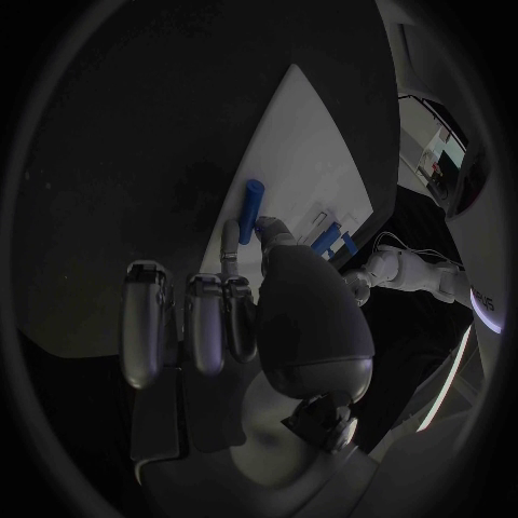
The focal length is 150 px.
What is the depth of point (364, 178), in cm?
18.1
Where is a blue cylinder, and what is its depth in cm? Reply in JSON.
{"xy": [254, 193], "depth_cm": 10.7}
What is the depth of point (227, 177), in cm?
10.4
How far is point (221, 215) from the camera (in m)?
0.124
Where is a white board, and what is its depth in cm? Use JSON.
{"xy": [307, 169], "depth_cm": 12.6}
